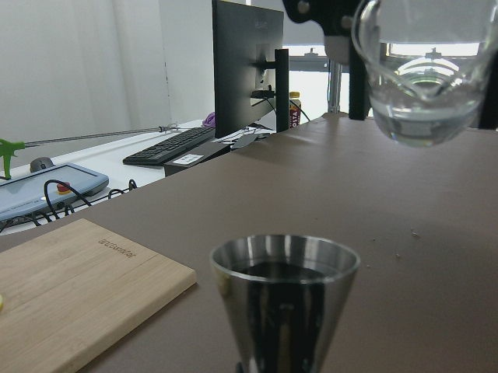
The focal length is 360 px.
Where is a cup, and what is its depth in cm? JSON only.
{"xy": [284, 300], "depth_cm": 9.7}
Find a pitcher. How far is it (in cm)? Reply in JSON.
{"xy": [423, 69], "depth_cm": 12.4}
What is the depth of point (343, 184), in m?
0.702
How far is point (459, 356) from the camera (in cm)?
32.2
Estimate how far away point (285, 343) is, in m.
0.102
